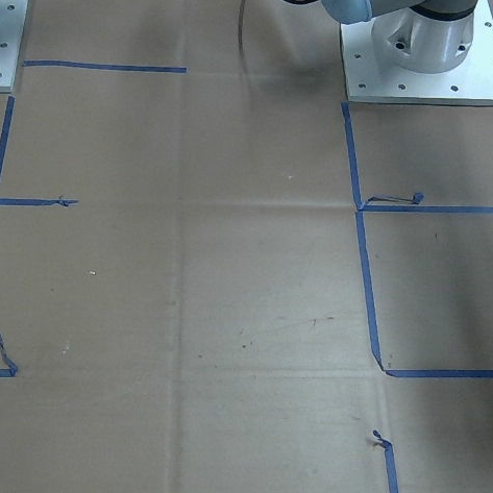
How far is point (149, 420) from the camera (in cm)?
82.7
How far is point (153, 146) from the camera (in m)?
1.015
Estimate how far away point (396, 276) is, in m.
0.935
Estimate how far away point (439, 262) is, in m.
0.946
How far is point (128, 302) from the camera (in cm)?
90.0
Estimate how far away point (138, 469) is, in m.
0.797
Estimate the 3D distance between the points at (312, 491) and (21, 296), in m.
0.419
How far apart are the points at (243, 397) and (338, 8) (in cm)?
51.5
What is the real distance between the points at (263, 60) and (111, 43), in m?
0.235
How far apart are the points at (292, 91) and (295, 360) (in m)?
0.432
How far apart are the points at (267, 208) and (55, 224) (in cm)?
28.0
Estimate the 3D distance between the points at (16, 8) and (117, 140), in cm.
29.8
